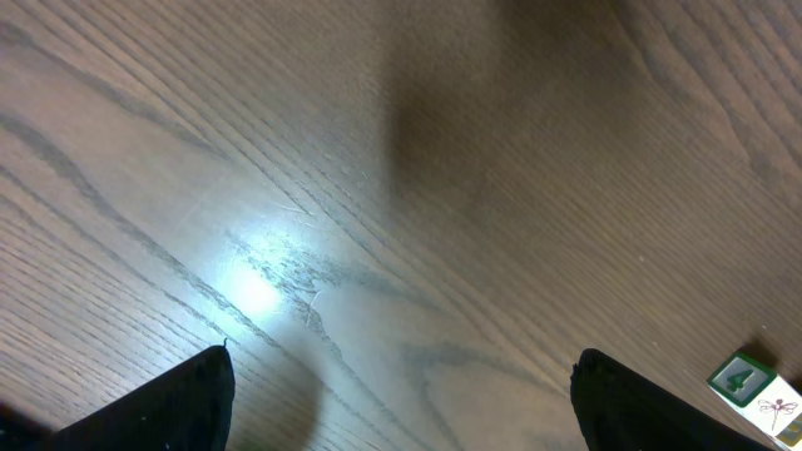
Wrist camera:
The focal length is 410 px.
Relative to the jaws, the side-to-side position of the cube is 21.1 centimeters to the right.
The up/down move of the end effector in its own frame that lines it up with the cube is 12.3 centimeters down.
The cube sits 24.7 centimeters from the camera.
